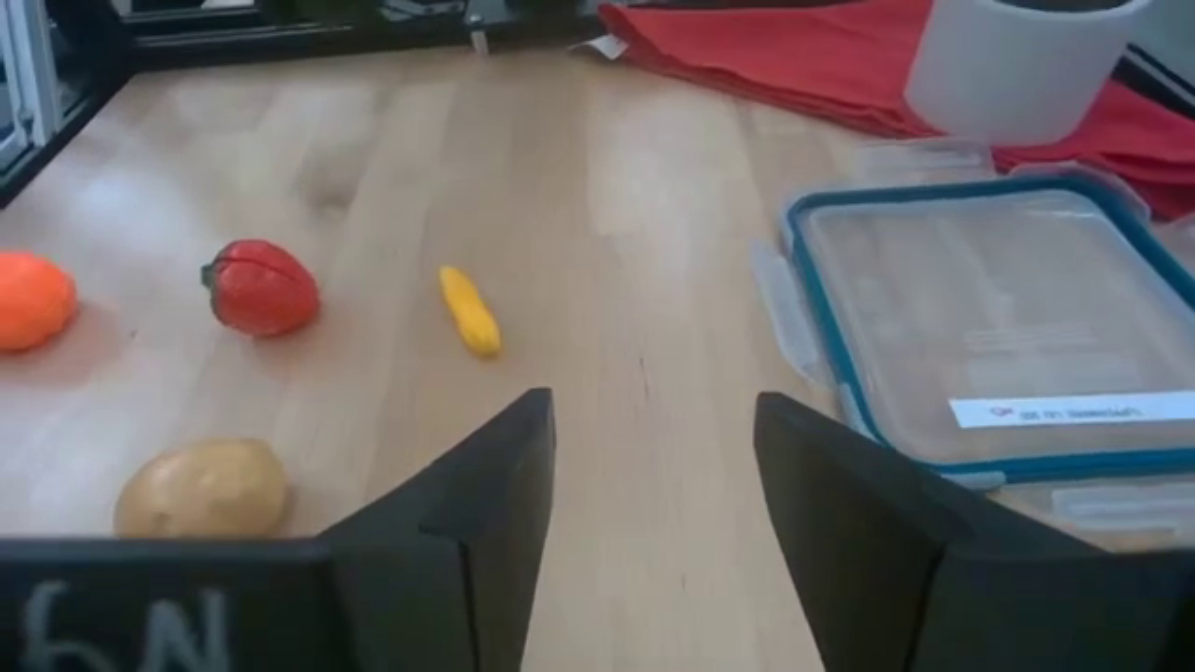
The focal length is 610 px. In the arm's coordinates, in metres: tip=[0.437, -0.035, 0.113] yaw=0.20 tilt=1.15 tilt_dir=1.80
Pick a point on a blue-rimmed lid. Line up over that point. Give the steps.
Blue-rimmed lid: pixel (1001, 299)
Spot straight below the gripper: (652, 652)
Gap right in the image ≈ 0.168 m
Gap up in the image ≈ 0.140 m
Image right, in the arm's axes = (cos(yaw), sin(yaw)) = (cos(0.20), sin(0.20)) = (0.980, 0.199)
Image up, in the arm's axes = (-sin(yaw), cos(yaw)) = (-0.199, 0.980)
Move = gap right × image right + gap up × image up = 0.168 × (0.980, 0.199) + 0.140 × (-0.199, 0.980) = (0.137, 0.171) m
New position = tip + move = (0.437, -0.035) + (0.137, 0.171) = (0.574, 0.136) m
Length of the move = √(0.137² + 0.171²) = 0.219 m
Lined up before moving (within 0.02 m)? 0.219 ≥ 0.02, so no
